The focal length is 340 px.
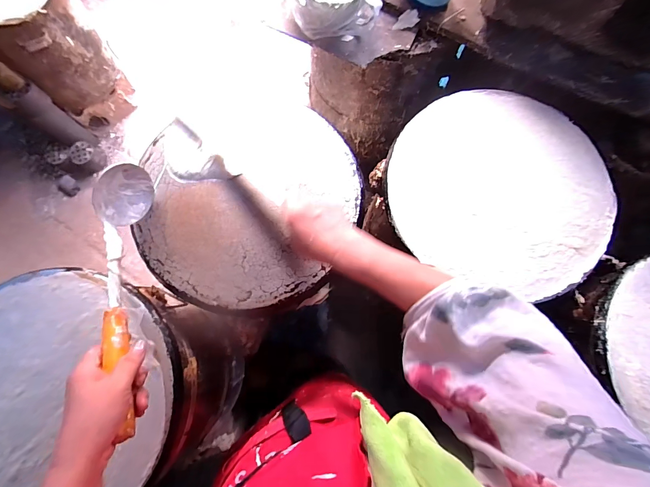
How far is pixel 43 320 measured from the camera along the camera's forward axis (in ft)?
1.510

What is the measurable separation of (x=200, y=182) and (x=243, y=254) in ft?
0.438

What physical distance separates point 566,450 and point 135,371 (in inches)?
14.49

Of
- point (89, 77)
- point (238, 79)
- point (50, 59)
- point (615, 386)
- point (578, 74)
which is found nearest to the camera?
point (615, 386)

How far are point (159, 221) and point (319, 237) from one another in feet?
0.875

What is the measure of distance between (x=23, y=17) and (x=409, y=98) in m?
0.989

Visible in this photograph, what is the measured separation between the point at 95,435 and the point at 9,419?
0.803 ft

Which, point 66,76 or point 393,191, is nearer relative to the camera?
point 393,191

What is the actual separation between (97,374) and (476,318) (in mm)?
376

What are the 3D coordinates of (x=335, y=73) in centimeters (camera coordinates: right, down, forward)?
(2.2, -36.9, 73.0)

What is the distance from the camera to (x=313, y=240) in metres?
0.411

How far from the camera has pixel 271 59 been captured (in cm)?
168.5

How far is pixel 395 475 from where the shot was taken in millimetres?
218

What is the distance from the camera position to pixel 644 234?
2.354 ft

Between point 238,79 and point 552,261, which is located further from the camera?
point 238,79

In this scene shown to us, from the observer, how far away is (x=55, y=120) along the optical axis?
1166 mm

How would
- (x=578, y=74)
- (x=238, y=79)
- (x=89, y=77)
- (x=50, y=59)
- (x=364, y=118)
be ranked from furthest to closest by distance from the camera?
(x=238, y=79)
(x=89, y=77)
(x=50, y=59)
(x=364, y=118)
(x=578, y=74)

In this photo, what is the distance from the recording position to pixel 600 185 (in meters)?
0.517

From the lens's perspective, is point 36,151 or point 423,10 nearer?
point 423,10

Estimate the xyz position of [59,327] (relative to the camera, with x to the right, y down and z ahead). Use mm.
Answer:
(-362, 115, 463)

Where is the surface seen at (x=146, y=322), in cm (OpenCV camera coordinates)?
(-24.7, 10.9, 46.8)

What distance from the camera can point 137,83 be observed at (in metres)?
1.344

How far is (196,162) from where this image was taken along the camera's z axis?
523mm
